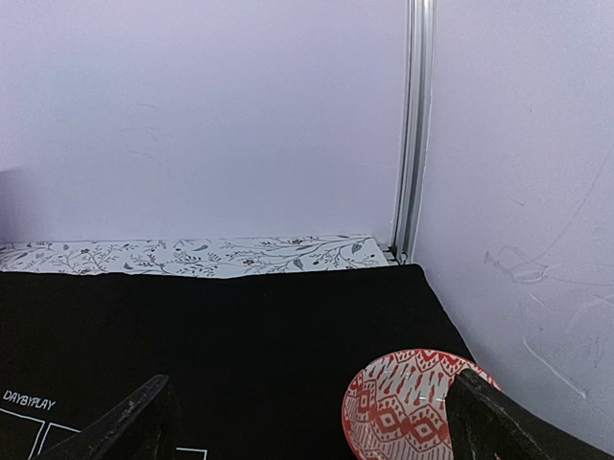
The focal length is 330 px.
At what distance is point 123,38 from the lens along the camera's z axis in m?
0.379

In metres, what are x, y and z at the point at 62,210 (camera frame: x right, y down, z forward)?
(-0.446, -0.032, 0.476)

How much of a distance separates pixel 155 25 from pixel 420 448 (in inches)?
22.84

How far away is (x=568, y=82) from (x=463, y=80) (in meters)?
0.174

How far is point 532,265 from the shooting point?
0.799ft

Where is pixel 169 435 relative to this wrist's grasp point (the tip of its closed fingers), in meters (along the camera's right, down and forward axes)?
(-0.047, 0.016, -0.008)

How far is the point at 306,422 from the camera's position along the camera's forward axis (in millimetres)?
227

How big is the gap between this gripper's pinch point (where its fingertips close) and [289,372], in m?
0.199

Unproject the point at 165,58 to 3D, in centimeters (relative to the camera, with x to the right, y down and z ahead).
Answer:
(-20.9, -24.7, 40.2)

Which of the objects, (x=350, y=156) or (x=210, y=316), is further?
(x=350, y=156)

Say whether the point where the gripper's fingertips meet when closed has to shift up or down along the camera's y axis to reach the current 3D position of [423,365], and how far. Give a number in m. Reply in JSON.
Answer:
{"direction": "down", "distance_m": 0.054}

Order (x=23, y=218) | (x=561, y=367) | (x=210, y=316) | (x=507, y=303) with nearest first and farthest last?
(x=561, y=367)
(x=507, y=303)
(x=210, y=316)
(x=23, y=218)

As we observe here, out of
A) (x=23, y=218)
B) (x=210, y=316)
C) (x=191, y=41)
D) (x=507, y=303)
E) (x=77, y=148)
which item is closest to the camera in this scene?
(x=507, y=303)

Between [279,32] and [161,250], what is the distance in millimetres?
375

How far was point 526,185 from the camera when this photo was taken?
0.822ft

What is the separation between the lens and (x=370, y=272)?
0.426 metres

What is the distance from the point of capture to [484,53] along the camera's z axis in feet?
0.935

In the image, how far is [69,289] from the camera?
365mm

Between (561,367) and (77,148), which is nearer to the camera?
(561,367)

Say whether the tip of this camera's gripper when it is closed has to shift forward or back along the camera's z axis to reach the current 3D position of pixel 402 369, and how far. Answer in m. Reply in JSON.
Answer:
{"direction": "forward", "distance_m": 0.134}

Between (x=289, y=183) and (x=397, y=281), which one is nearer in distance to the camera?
(x=397, y=281)

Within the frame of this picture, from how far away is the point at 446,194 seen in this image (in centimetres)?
41.3

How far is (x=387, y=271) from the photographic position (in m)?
0.426

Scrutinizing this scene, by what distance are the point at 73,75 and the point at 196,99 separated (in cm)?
22.4

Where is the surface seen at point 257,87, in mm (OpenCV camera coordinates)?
(-74, -201, 435)

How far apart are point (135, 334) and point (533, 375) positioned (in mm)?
399

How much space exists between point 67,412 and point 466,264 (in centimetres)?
45.1
